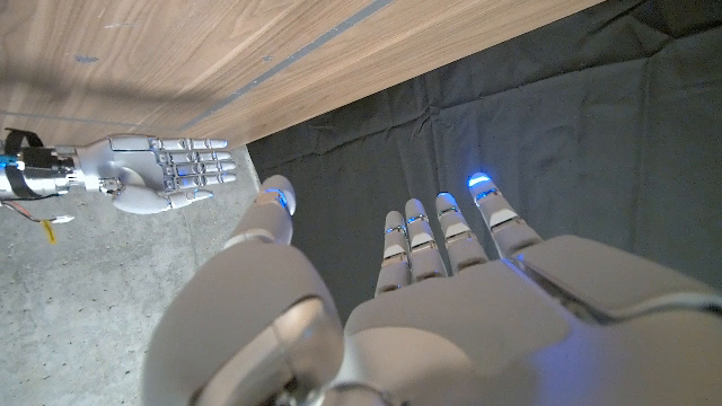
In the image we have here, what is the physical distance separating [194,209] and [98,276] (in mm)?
294

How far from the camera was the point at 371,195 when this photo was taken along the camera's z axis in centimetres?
80.7

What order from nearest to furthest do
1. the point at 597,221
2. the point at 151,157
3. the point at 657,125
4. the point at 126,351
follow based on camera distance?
the point at 151,157 → the point at 657,125 → the point at 597,221 → the point at 126,351

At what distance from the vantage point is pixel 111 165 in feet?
1.220

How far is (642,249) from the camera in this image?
52.4 centimetres

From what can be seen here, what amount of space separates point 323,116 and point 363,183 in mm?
237

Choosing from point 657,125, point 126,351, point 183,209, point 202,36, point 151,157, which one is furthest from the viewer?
point 183,209

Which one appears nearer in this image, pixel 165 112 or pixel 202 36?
pixel 202 36

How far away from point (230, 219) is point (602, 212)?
3.674 feet

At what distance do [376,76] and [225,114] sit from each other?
357 mm

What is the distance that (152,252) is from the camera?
2.502 feet

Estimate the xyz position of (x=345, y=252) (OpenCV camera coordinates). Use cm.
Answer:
(-6.1, 12.6, 93.4)

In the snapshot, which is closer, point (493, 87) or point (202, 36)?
point (202, 36)

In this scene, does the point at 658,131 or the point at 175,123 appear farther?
the point at 175,123

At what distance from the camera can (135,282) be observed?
721 millimetres

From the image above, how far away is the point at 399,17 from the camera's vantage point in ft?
1.164

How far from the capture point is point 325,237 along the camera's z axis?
96.8 cm

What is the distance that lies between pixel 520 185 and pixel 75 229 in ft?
3.669

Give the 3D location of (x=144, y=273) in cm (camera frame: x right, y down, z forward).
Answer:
(-64.2, 15.8, 73.9)

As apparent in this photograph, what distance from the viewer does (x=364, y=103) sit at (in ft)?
2.365

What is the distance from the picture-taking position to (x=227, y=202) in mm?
971

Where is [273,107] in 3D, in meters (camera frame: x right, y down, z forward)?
(-0.208, -0.233, 0.588)

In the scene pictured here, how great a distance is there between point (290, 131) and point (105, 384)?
83.2cm
